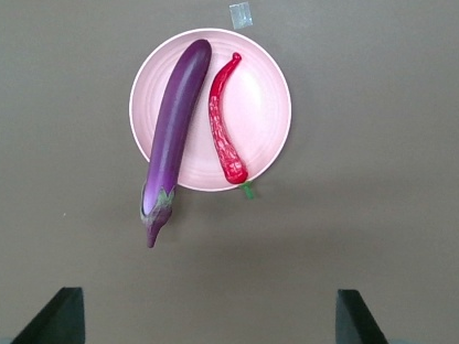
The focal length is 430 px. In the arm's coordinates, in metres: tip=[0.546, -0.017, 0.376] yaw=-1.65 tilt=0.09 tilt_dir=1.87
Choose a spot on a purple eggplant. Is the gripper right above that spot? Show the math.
Purple eggplant: pixel (187, 77)
Spot straight below the gripper: (254, 151)
Offset right in the picture ≈ -0.077 m
Offset up in the picture ≈ 0.091 m
Picture right, in the arm's axes = (cos(yaw), sin(yaw)) = (cos(-1.65), sin(-1.65)) = (-0.079, -0.997)
Picture up, in the arm's axes = (-sin(yaw), cos(yaw)) = (0.997, -0.079)
Move = offset right × picture right + offset up × picture up = -0.077 × (-0.079, -0.997) + 0.091 × (0.997, -0.079) = (0.097, 0.070) m
New position = tip + move = (0.546, -0.017) + (0.097, 0.070) = (0.643, 0.053) m
Length of the move = √(0.097² + 0.070²) = 0.120 m
Lined up (within 0.02 m)? 0.120 ≥ 0.02, so no
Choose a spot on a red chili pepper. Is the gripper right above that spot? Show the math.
Red chili pepper: pixel (233, 165)
Spot straight below the gripper: (254, 151)
Offset right in the picture ≈ -0.025 m
Offset up in the picture ≈ -0.014 m
Picture right, in the arm's axes = (cos(yaw), sin(yaw)) = (cos(-1.65), sin(-1.65)) = (-0.079, -0.997)
Picture up, in the arm's axes = (-sin(yaw), cos(yaw)) = (0.997, -0.079)
Move = offset right × picture right + offset up × picture up = -0.025 × (-0.079, -0.997) + (-0.014) × (0.997, -0.079) = (-0.012, 0.026) m
New position = tip + move = (0.546, -0.017) + (-0.012, 0.026) = (0.534, 0.009) m
Length of the move = √((-0.012)² + 0.026²) = 0.029 m
Lined up (within 0.02 m)? 0.029 ≥ 0.02, so no
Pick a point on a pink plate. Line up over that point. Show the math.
Pink plate: pixel (255, 96)
Spot straight below the gripper: (254, 151)
Offset right in the picture ≈ 0.001 m
Offset up in the picture ≈ 0.067 m
Picture right, in the arm's axes = (cos(yaw), sin(yaw)) = (cos(-1.65), sin(-1.65)) = (-0.079, -0.997)
Picture up, in the arm's axes = (-sin(yaw), cos(yaw)) = (0.997, -0.079)
Move = offset right × picture right + offset up × picture up = 0.001 × (-0.079, -0.997) + 0.067 × (0.997, -0.079) = (0.067, -0.006) m
New position = tip + move = (0.546, -0.017) + (0.067, -0.006) = (0.613, -0.023) m
Length of the move = √(0.067² + (-0.006)²) = 0.067 m
Lined up to begin with (within 0.02 m)? 0.067 ≥ 0.02, so no
